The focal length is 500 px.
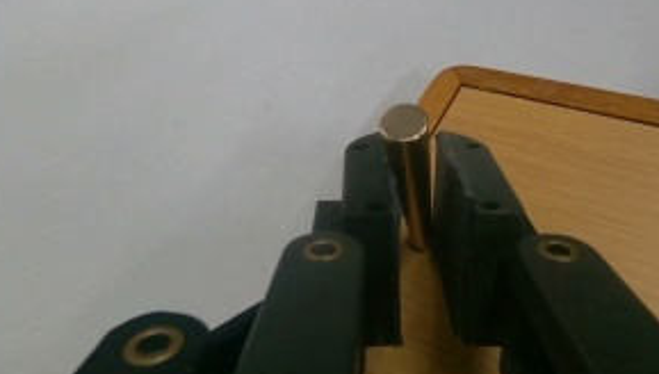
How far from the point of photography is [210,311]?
12.2 cm

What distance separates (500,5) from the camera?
19.0 centimetres

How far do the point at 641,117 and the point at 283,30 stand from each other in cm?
11.4

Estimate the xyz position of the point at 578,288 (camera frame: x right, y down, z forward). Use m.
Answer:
(0.033, 0.014, 0.063)

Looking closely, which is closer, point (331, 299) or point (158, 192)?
point (331, 299)

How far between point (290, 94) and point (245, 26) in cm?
3.0

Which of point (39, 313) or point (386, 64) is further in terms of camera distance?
point (386, 64)

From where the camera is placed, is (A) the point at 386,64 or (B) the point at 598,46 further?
(B) the point at 598,46

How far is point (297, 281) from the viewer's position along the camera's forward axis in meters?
0.07

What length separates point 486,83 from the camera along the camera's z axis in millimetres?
162

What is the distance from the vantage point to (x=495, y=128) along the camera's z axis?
149mm

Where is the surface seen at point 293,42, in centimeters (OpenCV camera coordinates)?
(-1.1, -4.8, 16.5)

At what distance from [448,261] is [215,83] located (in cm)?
9.4

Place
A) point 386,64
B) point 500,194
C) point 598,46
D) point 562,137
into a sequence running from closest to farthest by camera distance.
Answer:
point 500,194
point 562,137
point 386,64
point 598,46

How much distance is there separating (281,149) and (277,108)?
1.4cm

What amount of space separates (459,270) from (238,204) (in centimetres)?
7.1

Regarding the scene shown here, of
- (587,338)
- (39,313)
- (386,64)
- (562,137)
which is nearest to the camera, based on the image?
(587,338)

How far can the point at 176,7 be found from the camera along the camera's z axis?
0.16m

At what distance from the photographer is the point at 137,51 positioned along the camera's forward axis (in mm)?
153

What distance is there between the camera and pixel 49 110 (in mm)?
140

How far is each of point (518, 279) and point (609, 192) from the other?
0.07 meters

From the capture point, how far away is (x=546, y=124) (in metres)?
0.15

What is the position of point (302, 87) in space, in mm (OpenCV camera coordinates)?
(-8, -31, 156)
